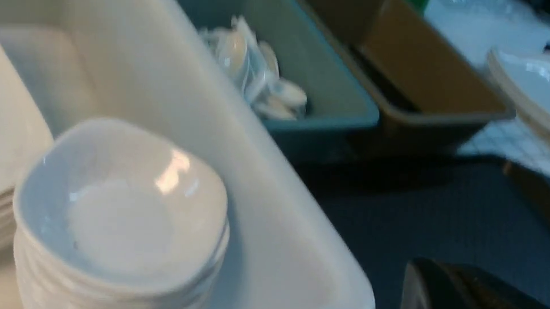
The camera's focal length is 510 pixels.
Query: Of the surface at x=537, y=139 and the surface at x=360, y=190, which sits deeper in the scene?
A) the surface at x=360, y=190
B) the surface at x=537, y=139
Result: B) the surface at x=537, y=139
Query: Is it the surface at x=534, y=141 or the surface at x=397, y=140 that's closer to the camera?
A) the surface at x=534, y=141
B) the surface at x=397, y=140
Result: B) the surface at x=397, y=140
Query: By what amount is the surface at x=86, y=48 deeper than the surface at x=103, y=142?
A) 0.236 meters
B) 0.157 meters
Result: B) 0.157 meters
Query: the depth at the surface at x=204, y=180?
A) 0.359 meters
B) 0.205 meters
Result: A) 0.359 meters
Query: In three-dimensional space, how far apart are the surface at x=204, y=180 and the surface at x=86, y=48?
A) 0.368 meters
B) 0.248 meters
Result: B) 0.248 meters
